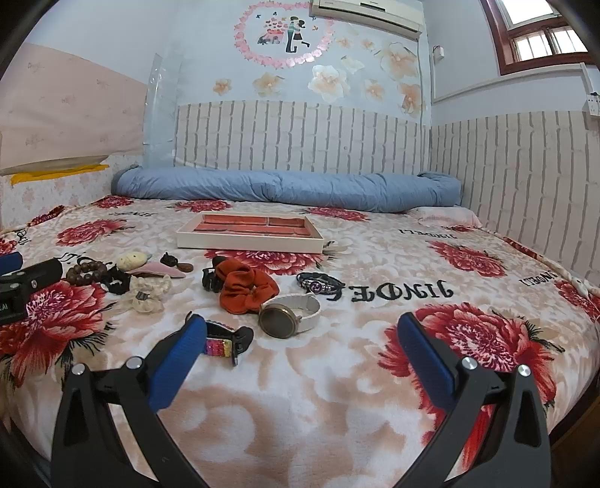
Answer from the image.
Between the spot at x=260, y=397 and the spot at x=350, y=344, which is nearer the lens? The spot at x=260, y=397.
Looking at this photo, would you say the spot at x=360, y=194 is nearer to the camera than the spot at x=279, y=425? No.
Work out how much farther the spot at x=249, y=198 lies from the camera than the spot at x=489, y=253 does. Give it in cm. 44.4 cm.
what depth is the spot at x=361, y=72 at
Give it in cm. 124.3 cm.
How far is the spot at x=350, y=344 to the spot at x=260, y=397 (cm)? 11.7 cm.
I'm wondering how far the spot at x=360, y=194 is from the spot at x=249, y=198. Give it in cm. 53.7 cm.
